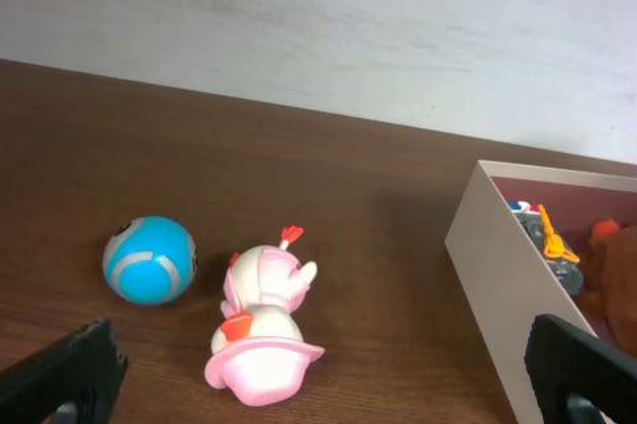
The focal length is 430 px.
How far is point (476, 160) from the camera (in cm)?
56.9
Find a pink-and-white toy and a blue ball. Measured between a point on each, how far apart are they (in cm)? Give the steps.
Pink-and-white toy: pixel (262, 357), depth ≈ 22.7 cm
Blue ball: pixel (151, 249), depth ≈ 26.5 cm
Offset in the image plane ≈ 9.2 cm
Depth offset = 26.5 - 22.7 = 3.8 cm
Total distance = sqrt(offset in the image plane^2 + depth offset^2) = sqrt(9.2^2 + 3.8^2) = 10.0 cm
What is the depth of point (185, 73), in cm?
60.6
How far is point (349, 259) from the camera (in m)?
0.368
